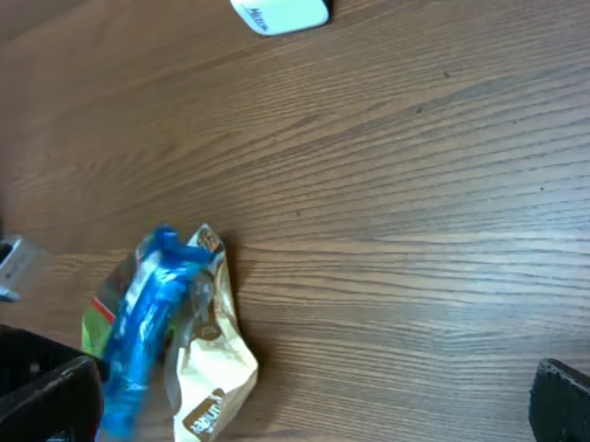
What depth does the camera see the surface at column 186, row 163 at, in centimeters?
50.2 centimeters
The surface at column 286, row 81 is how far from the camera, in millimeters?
446 millimeters
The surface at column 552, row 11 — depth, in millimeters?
324 millimeters
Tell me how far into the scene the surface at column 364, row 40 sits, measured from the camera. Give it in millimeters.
406 millimeters
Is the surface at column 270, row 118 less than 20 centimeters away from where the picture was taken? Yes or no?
no
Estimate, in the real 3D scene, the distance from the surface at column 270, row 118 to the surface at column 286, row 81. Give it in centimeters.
4.0 centimeters
